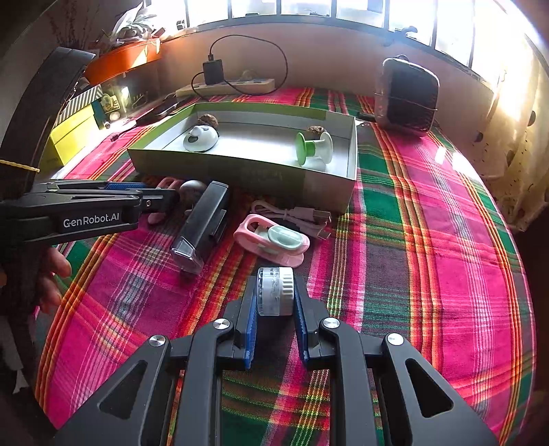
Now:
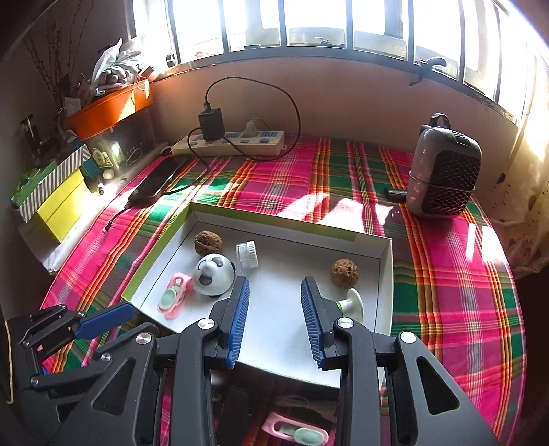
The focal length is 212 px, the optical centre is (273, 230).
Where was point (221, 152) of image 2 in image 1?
[219, 91]
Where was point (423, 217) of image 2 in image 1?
[391, 130]
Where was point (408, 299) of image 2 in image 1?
[376, 164]
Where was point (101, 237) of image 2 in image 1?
[107, 148]
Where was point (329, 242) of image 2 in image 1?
[305, 123]
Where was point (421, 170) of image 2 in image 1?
[383, 88]
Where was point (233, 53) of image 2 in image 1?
[236, 19]
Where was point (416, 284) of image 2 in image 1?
[384, 159]
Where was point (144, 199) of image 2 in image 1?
[152, 117]
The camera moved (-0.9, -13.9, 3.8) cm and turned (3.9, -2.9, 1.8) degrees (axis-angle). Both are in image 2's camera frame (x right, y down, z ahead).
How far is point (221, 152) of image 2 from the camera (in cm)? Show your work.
Match in image 1: (219, 91)
Lens distortion: too large to triangulate
Depth ≈ 41.0 cm
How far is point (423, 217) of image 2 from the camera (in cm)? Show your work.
Match in image 1: (391, 130)
Lens distortion: too large to triangulate
Depth ≈ 25.7 cm
